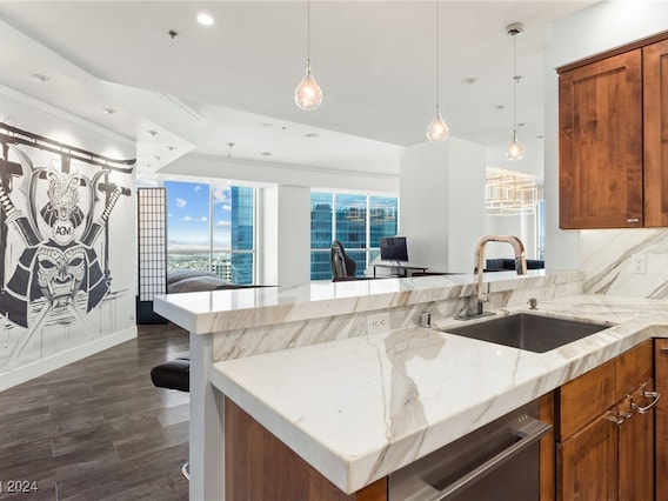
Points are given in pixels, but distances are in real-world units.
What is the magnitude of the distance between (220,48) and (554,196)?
2745mm

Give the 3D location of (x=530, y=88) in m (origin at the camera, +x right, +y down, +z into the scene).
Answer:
(2.00, -1.64, 3.79)

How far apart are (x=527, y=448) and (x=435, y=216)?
16.9 feet

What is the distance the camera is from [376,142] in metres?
6.59

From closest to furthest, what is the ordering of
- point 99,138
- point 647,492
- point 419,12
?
point 647,492, point 419,12, point 99,138

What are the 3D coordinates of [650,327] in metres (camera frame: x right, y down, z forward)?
(1.33, 0.32, 1.54)

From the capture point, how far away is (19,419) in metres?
2.88

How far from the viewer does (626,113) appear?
1997mm

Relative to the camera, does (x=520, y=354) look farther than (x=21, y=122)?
No

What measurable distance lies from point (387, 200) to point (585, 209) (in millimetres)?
9196

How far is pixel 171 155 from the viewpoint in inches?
241

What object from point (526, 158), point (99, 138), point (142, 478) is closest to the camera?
point (142, 478)

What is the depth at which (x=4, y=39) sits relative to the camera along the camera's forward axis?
2712 mm

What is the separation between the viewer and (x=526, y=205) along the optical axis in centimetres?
791

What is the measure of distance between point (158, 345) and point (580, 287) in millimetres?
4631

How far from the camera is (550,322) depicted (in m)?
1.82

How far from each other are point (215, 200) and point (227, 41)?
6.20 meters

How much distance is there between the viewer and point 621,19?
6.90ft

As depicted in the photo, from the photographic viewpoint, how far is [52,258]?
4.00 m

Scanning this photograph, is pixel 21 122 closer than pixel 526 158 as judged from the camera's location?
Yes

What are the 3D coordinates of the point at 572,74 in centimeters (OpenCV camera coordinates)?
(145, -107, 226)

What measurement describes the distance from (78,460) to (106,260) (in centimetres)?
298

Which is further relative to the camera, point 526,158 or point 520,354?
point 526,158
